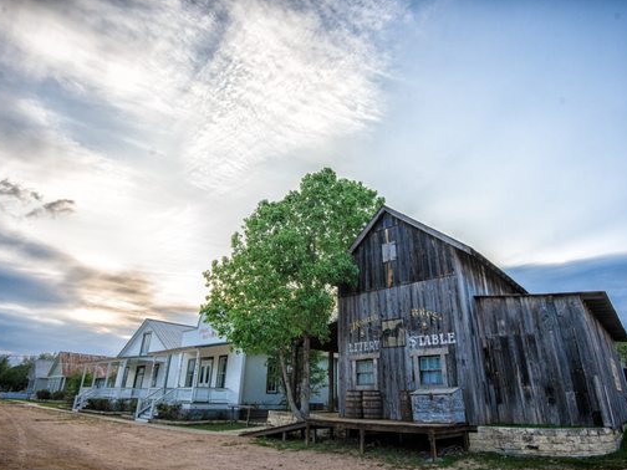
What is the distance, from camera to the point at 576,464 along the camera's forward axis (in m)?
9.30

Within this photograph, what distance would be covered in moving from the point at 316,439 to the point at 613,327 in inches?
560

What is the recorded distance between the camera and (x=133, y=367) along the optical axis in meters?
34.1

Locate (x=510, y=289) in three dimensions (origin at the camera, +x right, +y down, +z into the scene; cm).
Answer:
(878, 242, 1714)

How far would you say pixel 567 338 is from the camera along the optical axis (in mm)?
11363

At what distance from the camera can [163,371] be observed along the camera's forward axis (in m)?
30.1

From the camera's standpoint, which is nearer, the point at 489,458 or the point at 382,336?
the point at 489,458

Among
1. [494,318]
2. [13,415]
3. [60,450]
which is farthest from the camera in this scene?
[13,415]

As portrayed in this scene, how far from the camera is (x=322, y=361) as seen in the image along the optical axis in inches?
1118

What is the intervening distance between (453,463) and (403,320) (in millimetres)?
5126

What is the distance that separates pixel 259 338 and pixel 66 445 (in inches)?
257

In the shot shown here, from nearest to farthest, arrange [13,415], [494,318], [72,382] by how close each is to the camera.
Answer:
[494,318] < [13,415] < [72,382]

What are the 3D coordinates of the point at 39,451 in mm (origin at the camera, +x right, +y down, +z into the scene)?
(-6902, 5479, 9893)

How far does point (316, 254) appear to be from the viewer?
1701 cm

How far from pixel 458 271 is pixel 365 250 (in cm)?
418

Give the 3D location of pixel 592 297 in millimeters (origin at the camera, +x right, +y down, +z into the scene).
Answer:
(8407, 1901, 11540)

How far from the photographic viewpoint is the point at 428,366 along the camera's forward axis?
13.3m

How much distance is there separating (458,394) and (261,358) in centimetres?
1586

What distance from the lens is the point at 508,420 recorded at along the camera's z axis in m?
11.7

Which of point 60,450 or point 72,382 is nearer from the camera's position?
point 60,450

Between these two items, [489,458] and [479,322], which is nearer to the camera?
[489,458]

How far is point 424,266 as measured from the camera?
47.2 feet

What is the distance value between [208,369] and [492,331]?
19.9 m
